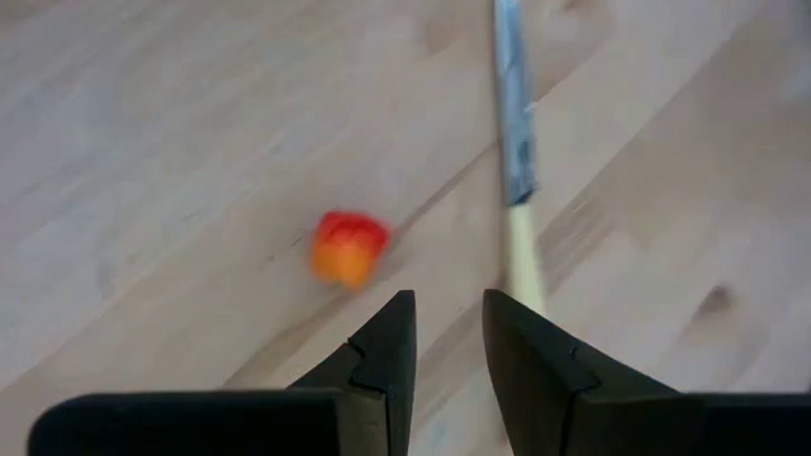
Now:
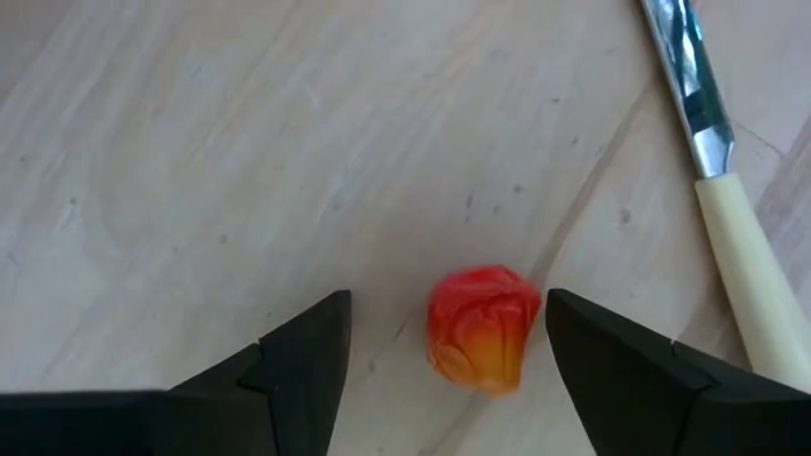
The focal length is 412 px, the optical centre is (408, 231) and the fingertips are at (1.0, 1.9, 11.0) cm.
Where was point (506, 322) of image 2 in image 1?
[364, 242]
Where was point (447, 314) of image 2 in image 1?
[328, 229]
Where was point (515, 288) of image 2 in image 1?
[375, 225]
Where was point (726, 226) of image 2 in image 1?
[515, 236]
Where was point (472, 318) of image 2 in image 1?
[341, 235]
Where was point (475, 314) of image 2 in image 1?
[344, 233]
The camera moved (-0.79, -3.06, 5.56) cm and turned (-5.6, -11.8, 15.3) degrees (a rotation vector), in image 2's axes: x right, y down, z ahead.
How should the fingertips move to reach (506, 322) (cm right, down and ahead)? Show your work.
In image 1: (364, 242)
Lens distortion: small
With the camera's turn undone = (364, 242) rotated by (5.6, 11.8, -15.3) degrees = (447, 202)
Parallax in y = 202 − 322 = -120 px
Pixels from centre = 202 − 231 = -29 px
Depth = (focal length × move down − pixels from centre × move ahead) ÷ parallax = (412 × (-3.06) − (-29) × 5.56) ÷ (-120) = (-1260.72 − (-161.24)) ÷ (-120) = -1099.48 ÷ (-120) = 9.2 cm
Right of the camera = (x − centre x) × depth ÷ focal length = (506 − 408) × 9.2 ÷ 412 = 2.2 cm
Down from the camera = (y − centre y) × depth ÷ focal length = (322 − 231) × 9.2 ÷ 412 = 2.0 cm
Offset = (right, down, depth) − fingertips = (2.2, 2.0, 9.2) − (1.0, 1.9, 11.0) = (1.2, 0.1, -1.8) cm
Between the fingers? yes
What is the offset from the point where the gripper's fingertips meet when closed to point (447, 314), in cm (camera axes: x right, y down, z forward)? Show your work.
In image 1: (328, 229)
Lens distortion: small
With the camera's turn undone = (328, 229) rotated by (5.6, 11.8, -15.3) degrees = (410, 199)
Parallax in y = 199 − 314 = -115 px
Pixels from centre = 199 − 231 = -32 px
Depth = (focal length × move down − pixels from centre × move ahead) ÷ parallax = (412 × (-3.06) − (-32) × 5.56) ÷ (-115) = (-1260.72 − (-177.92)) ÷ (-115) = -1082.8 ÷ (-115) = 9.4 cm
Right of the camera = (x − centre x) × depth ÷ focal length = (447 − 408) × 9.4 ÷ 412 = 0.9 cm
Down from the camera = (y − centre y) × depth ÷ focal length = (314 − 231) × 9.4 ÷ 412 = 1.9 cm
Offset = (right, down, depth) − fingertips = (0.9, 1.9, 9.4) − (1.0, 1.9, 11.0) = (-0.1, 0.0, -1.6) cm
Between the fingers? yes
